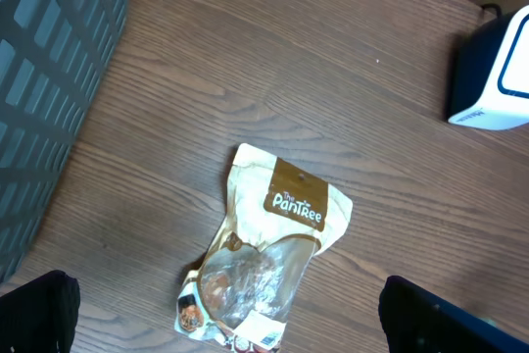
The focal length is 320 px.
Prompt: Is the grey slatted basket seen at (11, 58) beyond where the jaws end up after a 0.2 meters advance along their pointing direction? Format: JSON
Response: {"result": false}

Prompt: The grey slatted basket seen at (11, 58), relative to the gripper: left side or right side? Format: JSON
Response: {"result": "left"}

